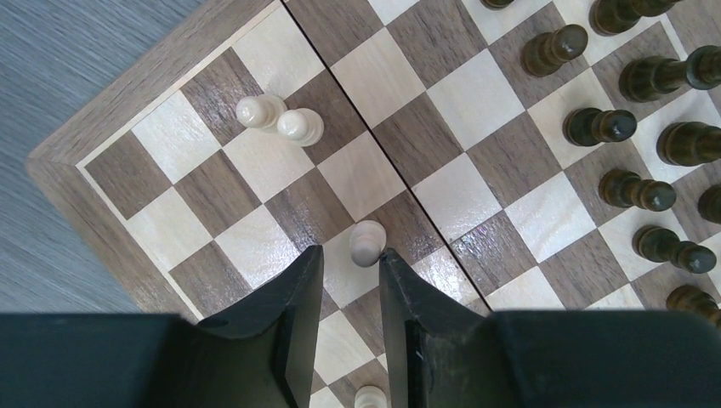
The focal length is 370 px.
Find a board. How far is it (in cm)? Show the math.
Pixel: (444, 159)
Edges: (55, 203), (695, 203)
Apparent span = 695 - 55 = 640 px
Real span ≈ 28.9 cm
Distance = focal length × real span / apparent span = 370 × 28.9 / 640 = 16.7 cm
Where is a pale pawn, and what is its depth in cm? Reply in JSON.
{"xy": [301, 127], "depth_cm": 13.3}
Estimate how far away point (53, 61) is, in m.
0.184
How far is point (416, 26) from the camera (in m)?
0.148
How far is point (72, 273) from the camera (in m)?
0.207
